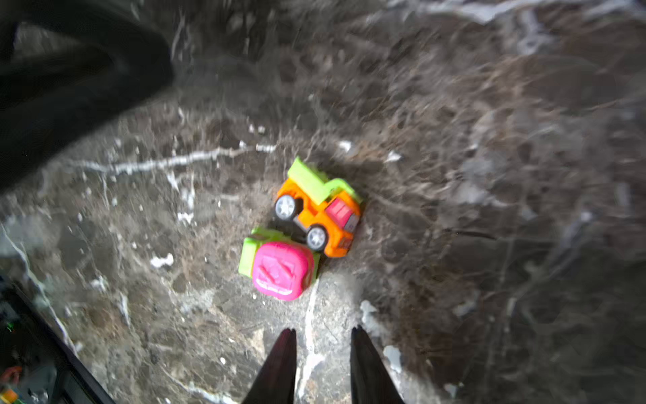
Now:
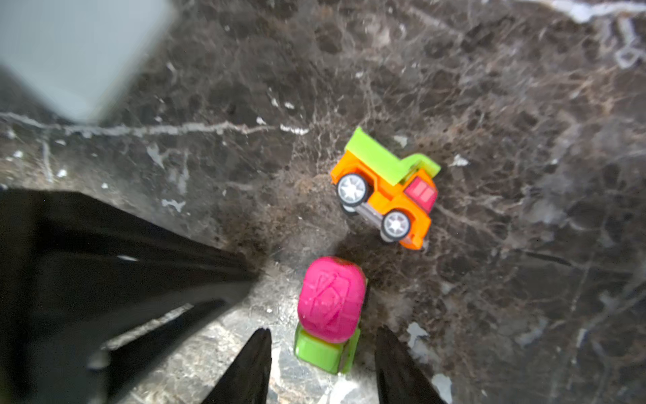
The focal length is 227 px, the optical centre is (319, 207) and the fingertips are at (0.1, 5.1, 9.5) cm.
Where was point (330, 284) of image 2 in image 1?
[276, 264]
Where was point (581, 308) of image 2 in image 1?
[509, 278]
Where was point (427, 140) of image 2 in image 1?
[366, 142]
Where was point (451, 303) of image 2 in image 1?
[394, 282]
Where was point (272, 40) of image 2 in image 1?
[247, 80]
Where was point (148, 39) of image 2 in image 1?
[164, 94]
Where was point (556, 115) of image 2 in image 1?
[472, 105]
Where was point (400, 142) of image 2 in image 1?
[345, 146]
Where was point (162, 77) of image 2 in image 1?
[175, 120]
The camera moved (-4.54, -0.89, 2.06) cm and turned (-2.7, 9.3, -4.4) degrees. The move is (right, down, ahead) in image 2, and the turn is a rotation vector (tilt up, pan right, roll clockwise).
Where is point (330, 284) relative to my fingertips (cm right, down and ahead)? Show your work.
Match in image 1: (276, 264)
Lens distortion: small
Corrected for the turn = (276, 264) rotated by (2.7, -9.3, 4.4) degrees = (233, 250)
Parallax in x = 233 - 330 = -97 px
Pixels from centre = 233 - 319 = -86 px
Depth = (focal length * move right - pixels from centre * move ahead) / parallax = (227 * (-4.54) - (-86) * 2.06) / (-97) = (-1030.58 - (-177.16)) / (-97) = -853.42 / (-97) = 8.8 cm
Right of the camera ~ 0.4 cm
Down from the camera ~ 2.8 cm
From the fingertips = (right, down, depth) - fingertips = (0.4, 2.8, 8.8) - (0.1, 5.1, 9.5) = (0.3, -2.3, -0.7) cm
Between the fingers? no
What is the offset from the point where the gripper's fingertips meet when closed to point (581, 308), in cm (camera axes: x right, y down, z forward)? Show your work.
Match in image 1: (509, 278)
Lens distortion: small
Corrected for the turn = (509, 278) rotated by (2.7, -9.3, 4.4) degrees = (447, 271)
Parallax in x = 447 - 581 = -134 px
Pixels from centre = 447 - 319 = 128 px
Depth = (focal length * move right - pixels from centre * move ahead) / parallax = (227 * (-4.54) - 128 * 2.06) / (-134) = (-1030.58 - 263.68) / (-134) = -1294.26 / (-134) = 9.7 cm
Right of the camera ~ 11.3 cm
Down from the camera ~ 4.0 cm
From the fingertips = (right, down, depth) - fingertips = (11.3, 4.0, 9.7) - (0.1, 5.1, 9.5) = (11.2, -1.1, 0.2) cm
Between the fingers? no
